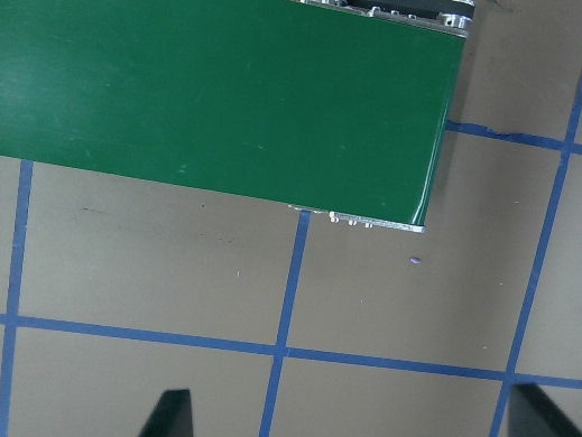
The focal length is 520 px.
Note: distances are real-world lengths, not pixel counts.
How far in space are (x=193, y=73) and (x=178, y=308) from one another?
0.730 feet

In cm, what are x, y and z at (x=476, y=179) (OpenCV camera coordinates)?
(17.6, -3.7, 48.7)

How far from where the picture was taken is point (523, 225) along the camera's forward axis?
0.50m

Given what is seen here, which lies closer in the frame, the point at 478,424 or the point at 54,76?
the point at 54,76

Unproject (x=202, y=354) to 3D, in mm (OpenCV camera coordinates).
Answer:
(-84, 130, 501)

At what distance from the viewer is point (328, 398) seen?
52.2 centimetres

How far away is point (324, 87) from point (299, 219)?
0.450ft

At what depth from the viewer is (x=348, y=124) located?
1.299ft

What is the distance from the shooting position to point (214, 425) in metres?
0.52

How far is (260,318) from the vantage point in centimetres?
49.9

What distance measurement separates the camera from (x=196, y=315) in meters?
0.49

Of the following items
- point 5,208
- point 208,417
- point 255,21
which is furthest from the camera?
point 208,417

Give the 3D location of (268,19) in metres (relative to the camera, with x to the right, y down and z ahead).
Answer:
(-0.016, -0.145, 0.375)

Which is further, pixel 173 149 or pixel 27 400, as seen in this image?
pixel 27 400

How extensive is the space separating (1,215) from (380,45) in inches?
13.87

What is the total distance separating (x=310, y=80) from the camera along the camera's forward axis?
1.269 ft

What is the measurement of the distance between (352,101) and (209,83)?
0.355 feet

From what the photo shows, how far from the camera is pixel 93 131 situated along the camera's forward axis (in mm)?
384

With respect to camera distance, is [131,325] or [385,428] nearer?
[131,325]

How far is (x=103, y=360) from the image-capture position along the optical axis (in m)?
0.49

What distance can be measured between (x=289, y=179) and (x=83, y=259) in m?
0.21

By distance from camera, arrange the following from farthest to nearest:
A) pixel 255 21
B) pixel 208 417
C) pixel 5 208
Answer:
pixel 208 417, pixel 5 208, pixel 255 21

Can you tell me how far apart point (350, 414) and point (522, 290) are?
21.3 centimetres
